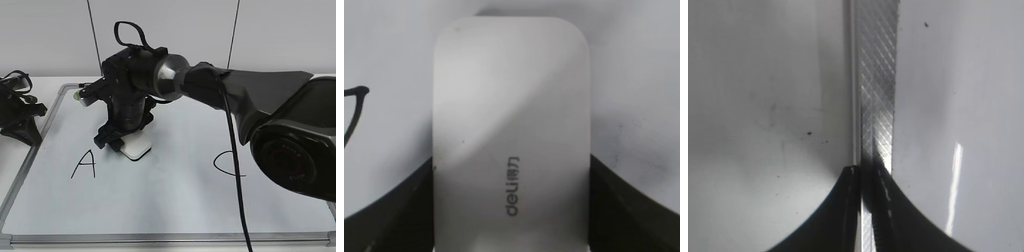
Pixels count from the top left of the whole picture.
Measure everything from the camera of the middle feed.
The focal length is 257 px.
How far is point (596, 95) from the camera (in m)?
0.140
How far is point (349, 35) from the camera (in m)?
0.133
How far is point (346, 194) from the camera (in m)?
0.139
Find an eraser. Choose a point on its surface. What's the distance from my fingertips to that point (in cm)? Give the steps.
Where the fingertips would meet: pixel (510, 170), depth ≈ 12.1 cm
Eraser: pixel (510, 137), depth ≈ 9.9 cm
Forward = object depth - fingertip depth = 9.9 - 12.1 = -2.2 cm
Right of the fingertips ≈ 0.0 cm
Down from the fingertips ≈ -1.7 cm
Distance = sqrt(forward^2 + right^2 + down^2) = sqrt((-2.2)^2 + 0.0^2 + (-1.7)^2) = 2.8 cm
